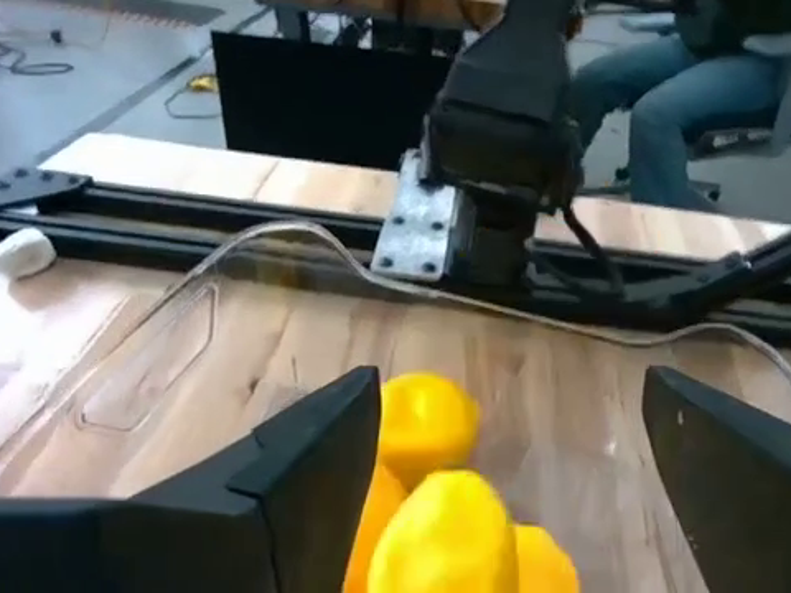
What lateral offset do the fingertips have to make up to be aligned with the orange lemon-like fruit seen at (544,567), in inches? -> Maybe 0.7 in right.
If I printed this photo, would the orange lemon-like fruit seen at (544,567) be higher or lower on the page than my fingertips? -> The orange lemon-like fruit seen at (544,567) is lower in the photo.
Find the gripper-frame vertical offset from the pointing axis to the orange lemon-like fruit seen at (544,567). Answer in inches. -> The gripper should go 4.4 in down.
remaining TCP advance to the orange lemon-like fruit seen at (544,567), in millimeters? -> About 62 mm.
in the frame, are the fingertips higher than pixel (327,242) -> No.
